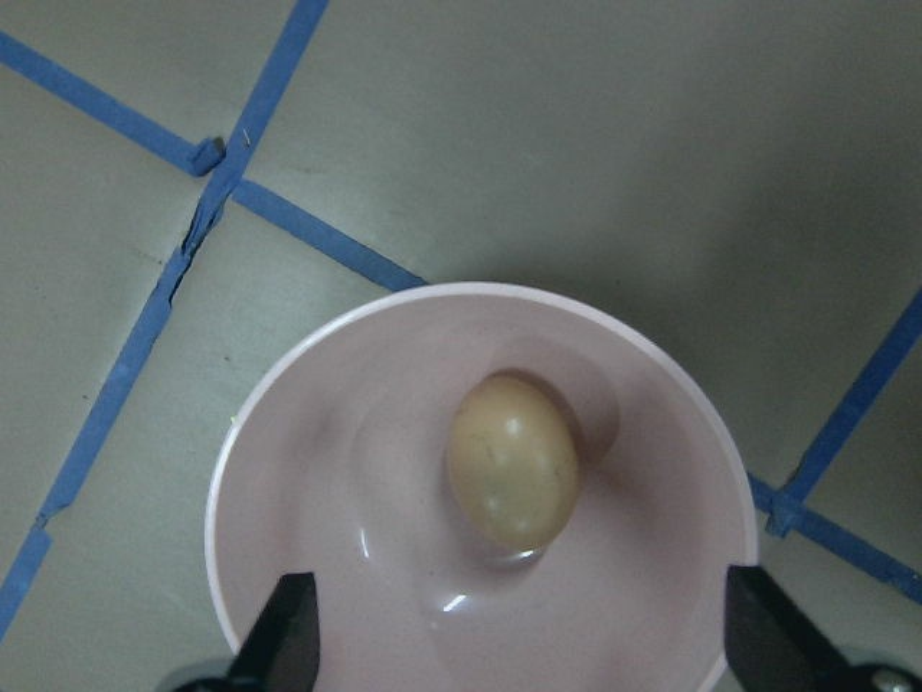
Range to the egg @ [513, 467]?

0.207 meters

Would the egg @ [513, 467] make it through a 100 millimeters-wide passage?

Yes

